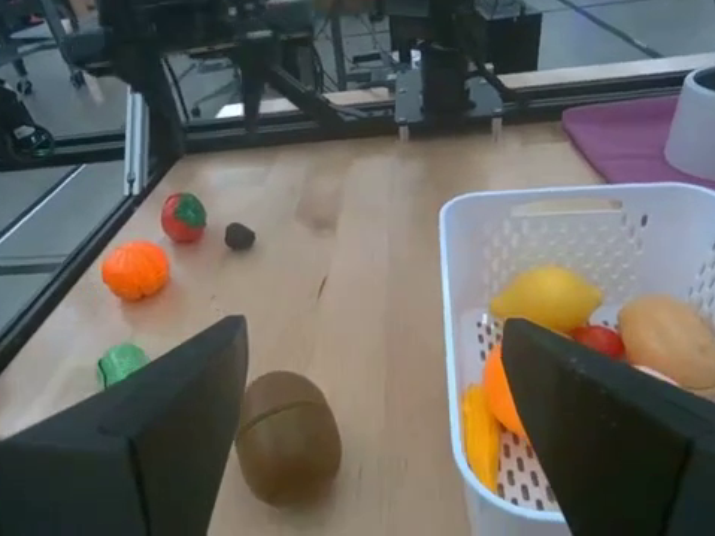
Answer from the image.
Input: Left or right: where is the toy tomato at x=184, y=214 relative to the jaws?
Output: Hmm, left.
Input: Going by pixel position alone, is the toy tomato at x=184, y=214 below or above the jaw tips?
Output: In the shot, the toy tomato at x=184, y=214 is above the jaw tips.
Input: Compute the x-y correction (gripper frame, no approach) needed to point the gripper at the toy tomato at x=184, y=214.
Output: Move 14.6cm left and 5.6cm down.
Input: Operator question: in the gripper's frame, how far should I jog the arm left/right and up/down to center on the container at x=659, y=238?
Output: Go 18.0cm right and 2.9cm down.
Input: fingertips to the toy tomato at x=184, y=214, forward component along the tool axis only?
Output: Looks like 33.1cm.
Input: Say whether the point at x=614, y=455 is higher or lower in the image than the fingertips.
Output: In the image, the point at x=614, y=455 appears lower than the fingertips.
